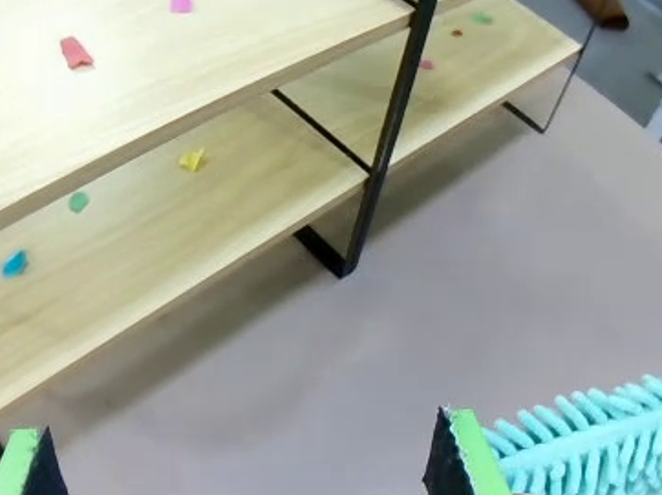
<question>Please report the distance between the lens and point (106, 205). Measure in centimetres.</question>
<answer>around 53.3 centimetres</answer>
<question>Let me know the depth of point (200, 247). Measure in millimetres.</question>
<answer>around 522 millimetres</answer>
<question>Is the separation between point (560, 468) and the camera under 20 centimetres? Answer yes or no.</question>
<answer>no</answer>
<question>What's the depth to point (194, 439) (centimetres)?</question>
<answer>around 59.1 centimetres</answer>
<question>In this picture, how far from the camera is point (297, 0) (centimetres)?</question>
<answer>around 43.7 centimetres</answer>
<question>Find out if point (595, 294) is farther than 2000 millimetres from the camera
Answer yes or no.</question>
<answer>no</answer>
